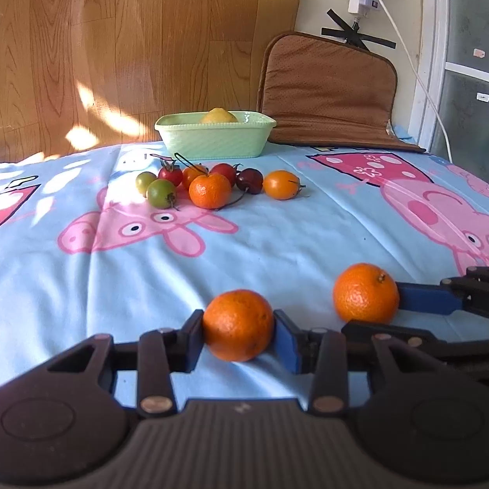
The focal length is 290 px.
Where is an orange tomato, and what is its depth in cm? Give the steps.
Position in the image: (281, 185)
Edges: (268, 173), (294, 196)
Apparent span = sqrt((294 - 268)**2 + (196 - 173)**2) = 35 px
Physical span ~ 3.4 cm
Distance = focal length * physical span / apparent span = 290 * 3.4 / 35 = 28.2 cm
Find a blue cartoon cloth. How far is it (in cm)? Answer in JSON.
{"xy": [39, 257], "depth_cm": 19.8}
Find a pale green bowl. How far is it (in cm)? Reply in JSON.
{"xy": [188, 137], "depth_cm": 36.1}
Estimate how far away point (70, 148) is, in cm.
46.7
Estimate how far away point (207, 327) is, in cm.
13.2
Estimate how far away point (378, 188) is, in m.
0.328
